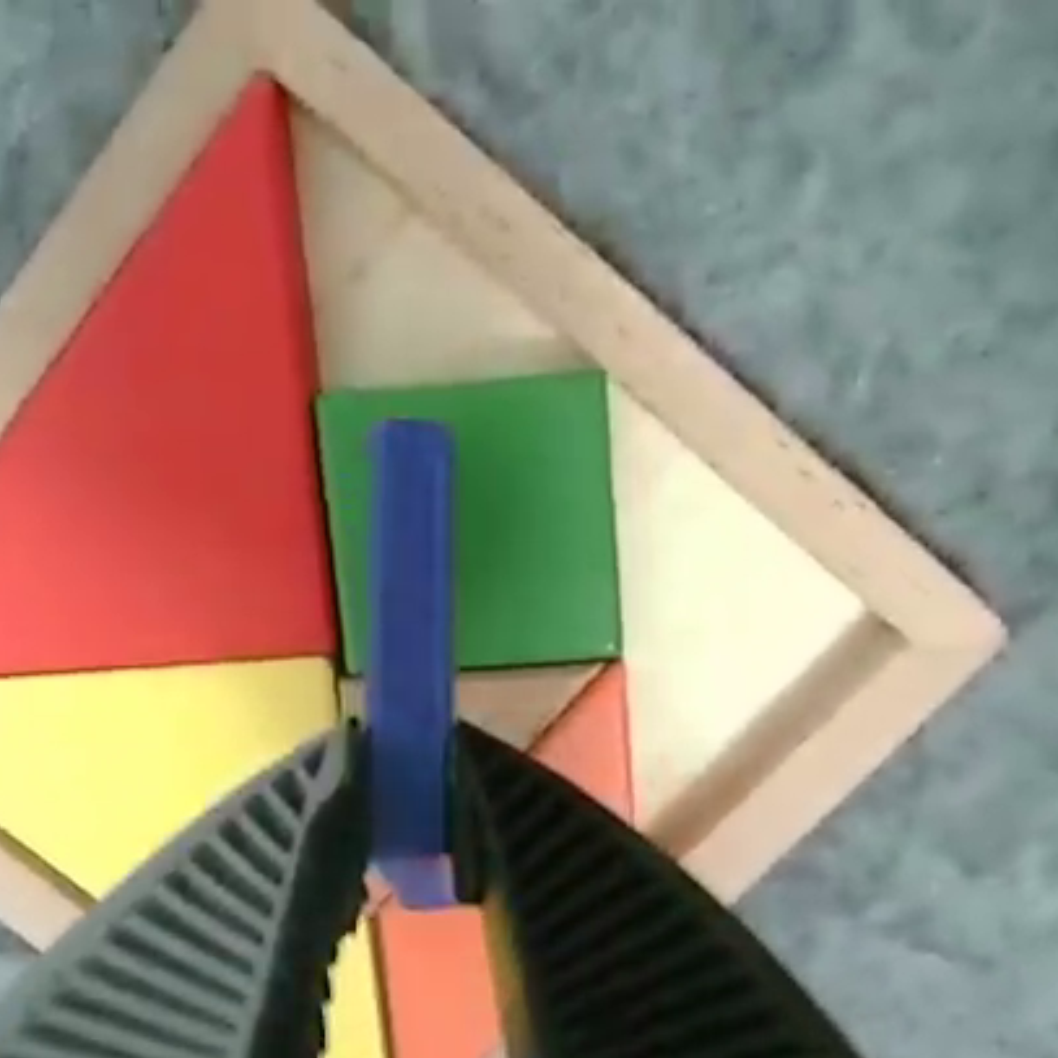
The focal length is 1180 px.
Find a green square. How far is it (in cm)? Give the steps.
Position in the image: (529, 521)
Edge pixels: (460, 382), (483, 672)
Apparent size = sqrt((483 - 460)^2 + (672 - 382)^2) = 291 px
Actual size ≈ 3.6 cm
Depth = focal length * actual size / apparent size = 1180 * 3.6 / 291 = 14.6 cm
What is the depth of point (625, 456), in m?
0.14
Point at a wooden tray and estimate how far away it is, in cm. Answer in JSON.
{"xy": [710, 425], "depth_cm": 13.9}
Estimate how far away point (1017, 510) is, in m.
0.14
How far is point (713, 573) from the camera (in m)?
0.15
